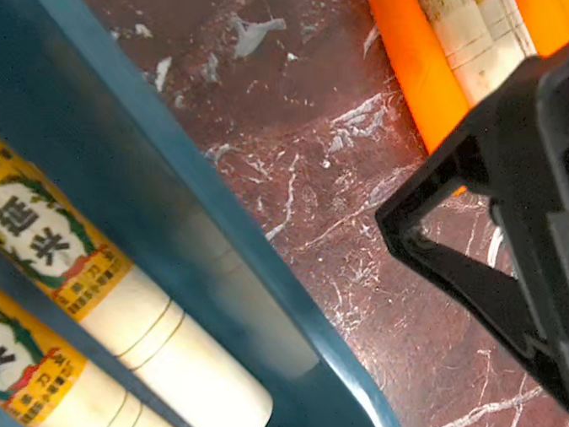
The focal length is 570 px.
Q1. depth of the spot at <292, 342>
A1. 6.2 inches

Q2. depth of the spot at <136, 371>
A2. 7.1 inches

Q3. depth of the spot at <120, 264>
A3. 7.0 inches

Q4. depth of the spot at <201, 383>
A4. 7.2 inches

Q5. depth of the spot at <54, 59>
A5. 5.7 inches

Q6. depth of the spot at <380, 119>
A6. 9.8 inches

